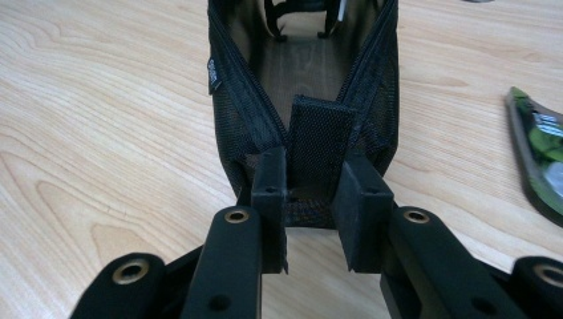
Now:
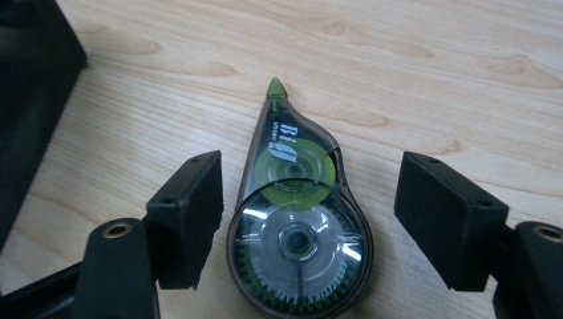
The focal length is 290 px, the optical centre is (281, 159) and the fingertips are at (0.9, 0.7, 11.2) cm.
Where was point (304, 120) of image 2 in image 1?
[554, 113]
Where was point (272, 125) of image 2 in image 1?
[532, 115]
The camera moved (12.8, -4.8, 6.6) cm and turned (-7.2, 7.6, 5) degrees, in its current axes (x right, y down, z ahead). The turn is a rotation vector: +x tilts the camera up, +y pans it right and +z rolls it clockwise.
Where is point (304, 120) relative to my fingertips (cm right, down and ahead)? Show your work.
Match in image 1: (554, 113)
Lens distortion: small
Without the rotation = (554, 113) rotated by (7.2, -7.6, -5) degrees = (490, 61)
Parallax in x = 490 - 304 = 186 px
Pixels from centre = 490 - 281 = 209 px
Depth = (focal length · move right - pixels from centre · move ahead) / parallax = (290 · 12.8 - 209 · 6.6) / 186 = (3712 - 1379.4) / 186 = 2332.6 / 186 = 12.5 cm
Right of the camera = (x - centre x) · depth / focal length = (304 - 281) · 12.5 / 290 = 1.0 cm
Down from the camera = (y - centre y) · depth / focal length = (120 - 159) · 12.5 / 290 = -1.7 cm
Offset = (right, down, depth) - fingertips = (1.0, -1.7, 12.5) - (0.9, 0.7, 11.2) = (0.1, -2.4, 1.3) cm
If I closed now, would that point be between the fingertips? no
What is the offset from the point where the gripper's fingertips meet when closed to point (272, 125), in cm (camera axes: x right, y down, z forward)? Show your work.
Match in image 1: (532, 115)
Lens distortion: small
Without the rotation = (532, 115) rotated by (7.2, -7.6, -5) degrees = (472, 64)
Parallax in x = 472 - 272 = 200 px
Pixels from centre = 472 - 281 = 191 px
Depth = (focal length · move right - pixels from centre · move ahead) / parallax = (290 · 12.8 - 191 · 6.6) / 200 = (3712 - 1260.6) / 200 = 2451.4 / 200 = 12.3 cm
Right of the camera = (x - centre x) · depth / focal length = (272 - 281) · 12.3 / 290 = -0.4 cm
Down from the camera = (y - centre y) · depth / focal length = (125 - 159) · 12.3 / 290 = -1.4 cm
Offset = (right, down, depth) - fingertips = (-0.4, -1.4, 12.3) - (0.9, 0.7, 11.2) = (-1.3, -2.1, 1.1) cm
If I closed now, would that point be between the fingertips? no
